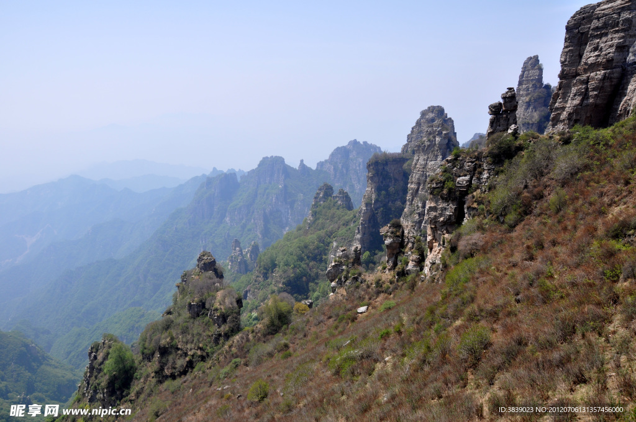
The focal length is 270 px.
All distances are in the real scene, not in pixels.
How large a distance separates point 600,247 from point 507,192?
29.0 feet

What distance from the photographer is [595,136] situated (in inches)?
605

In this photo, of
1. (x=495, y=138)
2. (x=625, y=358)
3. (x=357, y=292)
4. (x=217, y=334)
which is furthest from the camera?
(x=217, y=334)

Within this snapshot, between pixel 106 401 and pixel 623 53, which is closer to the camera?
pixel 623 53

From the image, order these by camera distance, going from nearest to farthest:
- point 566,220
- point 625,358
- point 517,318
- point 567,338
point 625,358, point 567,338, point 517,318, point 566,220

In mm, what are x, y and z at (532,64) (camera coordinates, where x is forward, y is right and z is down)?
(74812, 58529, -40064)

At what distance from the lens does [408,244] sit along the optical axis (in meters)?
29.0

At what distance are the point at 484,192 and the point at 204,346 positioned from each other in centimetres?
3674

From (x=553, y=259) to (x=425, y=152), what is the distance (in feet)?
238

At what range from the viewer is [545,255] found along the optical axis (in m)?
10.8

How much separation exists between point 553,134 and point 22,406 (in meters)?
91.2

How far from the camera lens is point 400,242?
96.8 feet

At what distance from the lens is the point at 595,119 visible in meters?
19.3

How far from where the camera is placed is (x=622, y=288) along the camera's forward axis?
714cm

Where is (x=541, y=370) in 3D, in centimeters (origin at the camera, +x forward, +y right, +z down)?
(606, 493, 353)

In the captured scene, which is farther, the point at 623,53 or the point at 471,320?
the point at 623,53

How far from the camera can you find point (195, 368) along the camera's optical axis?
110 ft

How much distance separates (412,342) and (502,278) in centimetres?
454

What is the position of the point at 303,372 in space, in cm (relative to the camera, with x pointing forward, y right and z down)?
(1570, -84, 926)

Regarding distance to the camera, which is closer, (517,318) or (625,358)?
(625,358)

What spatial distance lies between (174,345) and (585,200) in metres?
44.4

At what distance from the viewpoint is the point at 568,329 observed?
6.69 m

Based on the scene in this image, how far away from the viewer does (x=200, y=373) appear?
31.9m
